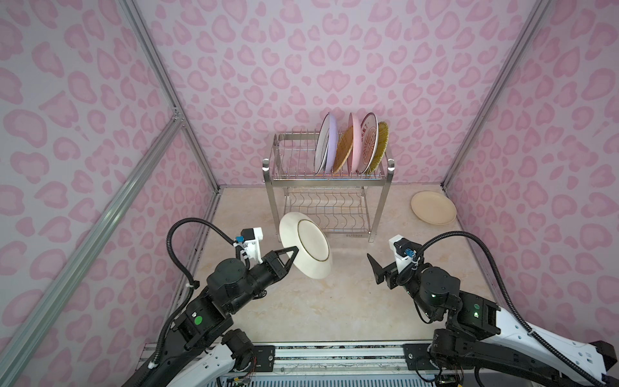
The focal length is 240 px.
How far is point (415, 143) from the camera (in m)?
1.089
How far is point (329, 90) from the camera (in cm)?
91.2
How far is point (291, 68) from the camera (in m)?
0.856
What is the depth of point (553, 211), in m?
0.717
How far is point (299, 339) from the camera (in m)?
0.792
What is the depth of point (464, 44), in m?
0.796
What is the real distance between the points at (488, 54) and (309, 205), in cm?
84.9
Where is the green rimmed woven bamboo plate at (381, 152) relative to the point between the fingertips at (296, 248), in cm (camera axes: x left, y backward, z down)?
-24.6, -9.4, -27.3
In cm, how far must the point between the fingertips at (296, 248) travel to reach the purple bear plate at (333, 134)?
34.0
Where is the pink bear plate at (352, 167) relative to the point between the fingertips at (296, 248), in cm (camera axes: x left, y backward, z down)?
-16.3, -11.1, -23.1
